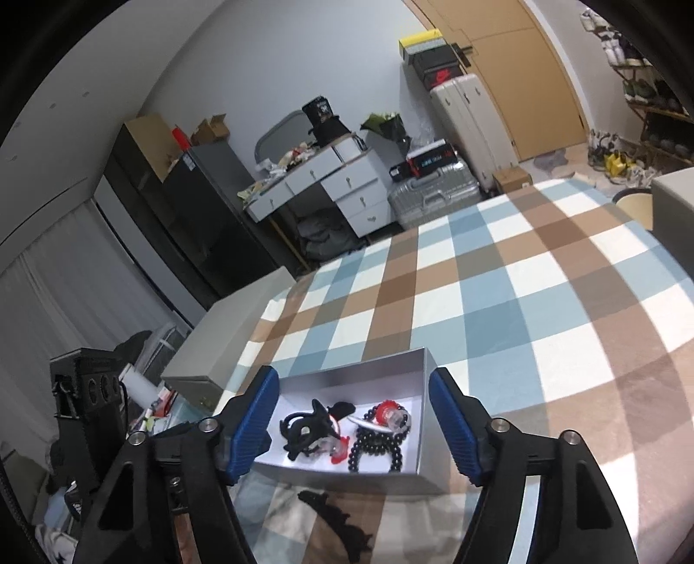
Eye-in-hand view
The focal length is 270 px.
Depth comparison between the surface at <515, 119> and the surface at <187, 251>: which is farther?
The surface at <187, 251>
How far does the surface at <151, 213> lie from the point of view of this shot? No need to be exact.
Roughly 2.0 m
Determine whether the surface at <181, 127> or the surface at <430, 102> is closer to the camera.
The surface at <430, 102>
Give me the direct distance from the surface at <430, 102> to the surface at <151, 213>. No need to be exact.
Roughly 2.7 m
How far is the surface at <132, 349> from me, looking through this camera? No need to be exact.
Roughly 1.6 m
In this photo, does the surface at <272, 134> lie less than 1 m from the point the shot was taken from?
No
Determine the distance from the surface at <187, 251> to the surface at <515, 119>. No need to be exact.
Roughly 3.1 m
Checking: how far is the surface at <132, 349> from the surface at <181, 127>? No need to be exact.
Roughly 2.1 m
